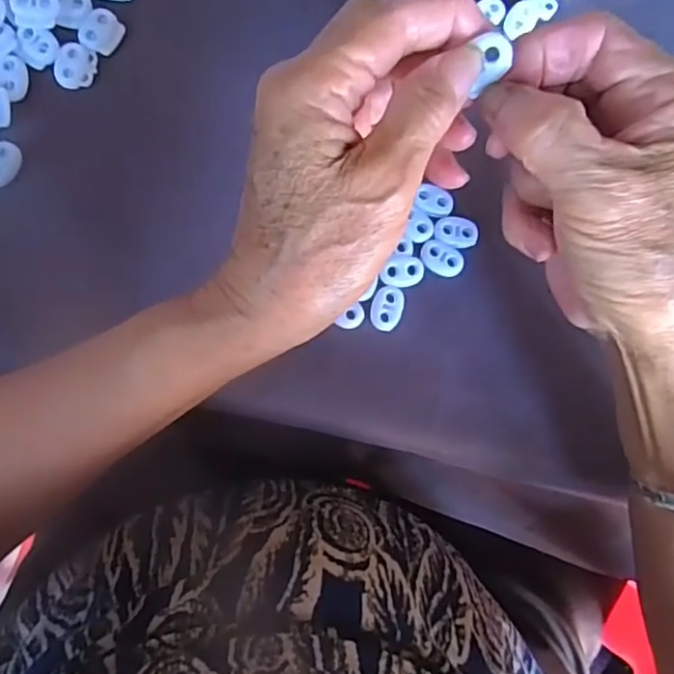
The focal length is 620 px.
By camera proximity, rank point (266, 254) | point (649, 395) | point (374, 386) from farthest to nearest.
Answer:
point (374, 386) → point (649, 395) → point (266, 254)

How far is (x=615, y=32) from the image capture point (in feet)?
0.697

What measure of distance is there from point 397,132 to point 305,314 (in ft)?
0.214

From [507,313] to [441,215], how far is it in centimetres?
6.0

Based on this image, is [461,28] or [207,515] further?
[207,515]

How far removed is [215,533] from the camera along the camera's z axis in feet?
1.027

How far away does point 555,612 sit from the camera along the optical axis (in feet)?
1.286

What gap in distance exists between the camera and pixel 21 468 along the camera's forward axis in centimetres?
22.5

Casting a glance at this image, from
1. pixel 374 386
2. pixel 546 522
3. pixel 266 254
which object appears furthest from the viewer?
pixel 546 522

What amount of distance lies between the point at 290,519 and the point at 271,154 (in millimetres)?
196

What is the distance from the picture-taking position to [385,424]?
0.306 m

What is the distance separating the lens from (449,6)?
208mm

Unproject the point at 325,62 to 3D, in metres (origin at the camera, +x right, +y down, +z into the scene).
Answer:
(-0.004, -0.086, 0.196)

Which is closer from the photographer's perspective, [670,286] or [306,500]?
[670,286]

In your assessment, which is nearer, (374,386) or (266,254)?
(266,254)

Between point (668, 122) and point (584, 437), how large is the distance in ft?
0.504

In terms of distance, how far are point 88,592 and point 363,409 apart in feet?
0.557

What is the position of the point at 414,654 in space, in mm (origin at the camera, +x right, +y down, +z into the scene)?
(35, 142, 272)

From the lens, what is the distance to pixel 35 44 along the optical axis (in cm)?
30.4

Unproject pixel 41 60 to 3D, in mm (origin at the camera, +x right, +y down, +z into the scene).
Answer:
(-146, -136, 305)

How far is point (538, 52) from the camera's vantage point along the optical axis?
0.718 ft

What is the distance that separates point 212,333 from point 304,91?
0.273 feet

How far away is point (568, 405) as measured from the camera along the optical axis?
0.306 m
